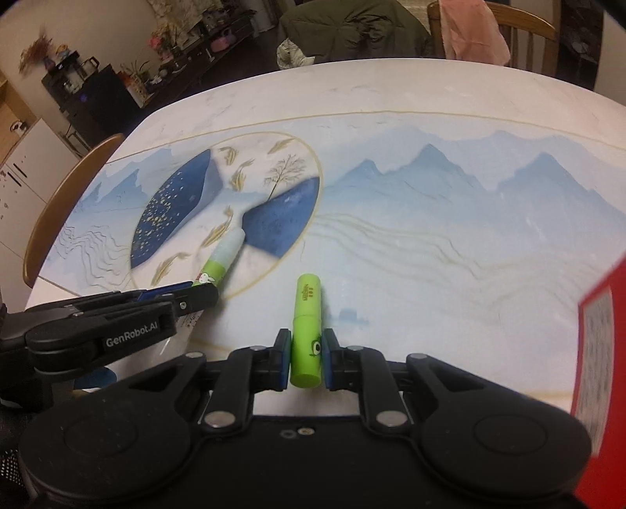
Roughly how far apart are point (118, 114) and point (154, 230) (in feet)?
7.63

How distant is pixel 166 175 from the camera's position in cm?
37.8

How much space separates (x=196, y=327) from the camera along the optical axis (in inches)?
9.20

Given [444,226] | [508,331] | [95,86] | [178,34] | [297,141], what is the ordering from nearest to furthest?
[508,331], [444,226], [297,141], [95,86], [178,34]

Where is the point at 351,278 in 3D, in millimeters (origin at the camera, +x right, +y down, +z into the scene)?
(33, 8, 215)

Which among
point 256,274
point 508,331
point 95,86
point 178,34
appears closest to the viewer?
point 508,331

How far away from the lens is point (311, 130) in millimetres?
322

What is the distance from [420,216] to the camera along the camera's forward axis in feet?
0.73

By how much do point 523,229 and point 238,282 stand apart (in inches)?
9.61

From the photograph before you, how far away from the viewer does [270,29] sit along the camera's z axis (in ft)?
10.78

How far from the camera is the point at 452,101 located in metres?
0.29

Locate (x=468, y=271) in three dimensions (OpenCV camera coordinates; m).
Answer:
(0.117, 0.003, 0.189)

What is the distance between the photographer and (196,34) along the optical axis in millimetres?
2552

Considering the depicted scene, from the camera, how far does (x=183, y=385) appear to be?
69mm

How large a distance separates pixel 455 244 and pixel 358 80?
0.996 ft

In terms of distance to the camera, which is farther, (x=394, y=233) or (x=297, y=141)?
(x=297, y=141)

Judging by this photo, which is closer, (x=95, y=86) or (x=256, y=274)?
(x=256, y=274)

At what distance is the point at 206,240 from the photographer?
0.28 m

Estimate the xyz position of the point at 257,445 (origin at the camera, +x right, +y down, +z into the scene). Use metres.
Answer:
(-0.010, 0.035, 0.049)

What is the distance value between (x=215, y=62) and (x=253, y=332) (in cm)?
368.2

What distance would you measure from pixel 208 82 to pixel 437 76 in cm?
327.8

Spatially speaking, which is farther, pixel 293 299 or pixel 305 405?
pixel 293 299

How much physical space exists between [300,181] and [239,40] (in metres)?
4.11
